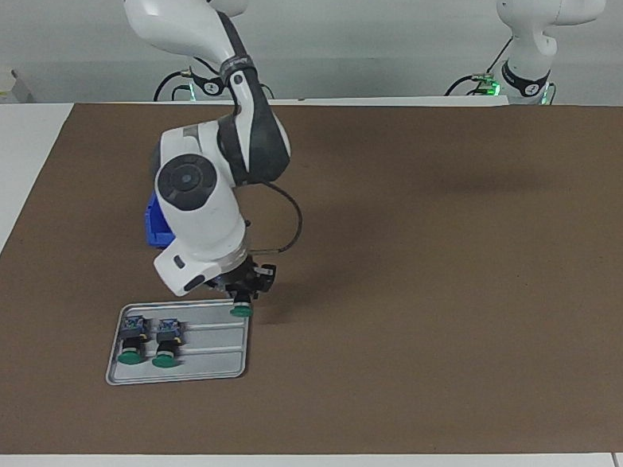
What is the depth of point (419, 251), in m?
0.999
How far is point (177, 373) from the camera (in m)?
0.849
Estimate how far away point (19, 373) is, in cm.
84.3
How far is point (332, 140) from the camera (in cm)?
117.1
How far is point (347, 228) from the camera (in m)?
1.026
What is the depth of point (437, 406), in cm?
82.7
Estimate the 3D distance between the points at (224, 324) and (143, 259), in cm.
22.7
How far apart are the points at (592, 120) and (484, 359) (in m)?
0.690
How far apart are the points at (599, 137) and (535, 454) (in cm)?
74.9
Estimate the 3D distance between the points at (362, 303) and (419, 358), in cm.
14.7
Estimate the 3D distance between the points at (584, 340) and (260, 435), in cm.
59.0
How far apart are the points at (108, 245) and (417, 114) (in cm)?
75.8
